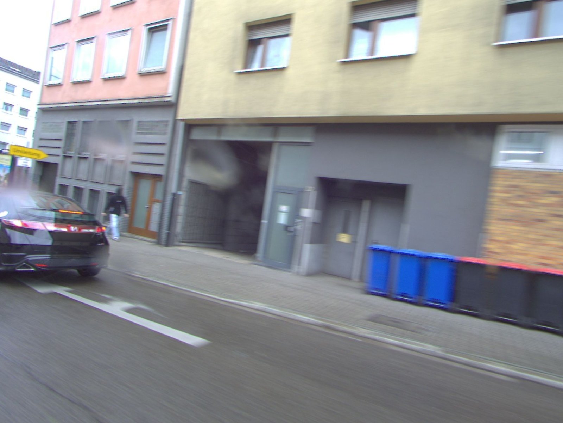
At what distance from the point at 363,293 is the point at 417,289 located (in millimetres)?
1213

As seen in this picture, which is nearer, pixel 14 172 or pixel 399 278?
pixel 399 278

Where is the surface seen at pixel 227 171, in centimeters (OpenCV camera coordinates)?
(-212, -150, 1362)

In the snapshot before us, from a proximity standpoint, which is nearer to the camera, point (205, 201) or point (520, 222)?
point (520, 222)

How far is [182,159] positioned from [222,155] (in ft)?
6.33

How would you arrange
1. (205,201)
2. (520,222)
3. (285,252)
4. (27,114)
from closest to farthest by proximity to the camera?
(520,222)
(285,252)
(205,201)
(27,114)

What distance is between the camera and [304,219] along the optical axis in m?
9.15

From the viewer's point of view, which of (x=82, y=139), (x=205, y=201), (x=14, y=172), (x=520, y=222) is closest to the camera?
(x=520, y=222)

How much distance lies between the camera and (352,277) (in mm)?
9334

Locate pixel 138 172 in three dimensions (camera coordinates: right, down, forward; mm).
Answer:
(-5261, -1377, 12981)

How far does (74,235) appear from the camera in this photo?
554 centimetres

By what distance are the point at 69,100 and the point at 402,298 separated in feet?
52.9

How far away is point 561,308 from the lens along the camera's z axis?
570 cm

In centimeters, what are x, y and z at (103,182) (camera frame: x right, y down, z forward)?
(-710, -109, 1403)

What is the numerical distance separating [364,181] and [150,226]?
824 cm

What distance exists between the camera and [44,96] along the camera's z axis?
17059 millimetres

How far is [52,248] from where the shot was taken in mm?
5337

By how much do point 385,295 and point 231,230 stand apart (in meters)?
8.18

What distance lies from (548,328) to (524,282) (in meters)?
0.83

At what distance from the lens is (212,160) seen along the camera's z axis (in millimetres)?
12909

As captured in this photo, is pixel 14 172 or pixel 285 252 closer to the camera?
pixel 285 252

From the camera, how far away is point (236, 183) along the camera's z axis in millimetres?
14221

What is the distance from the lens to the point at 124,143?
14.2 m
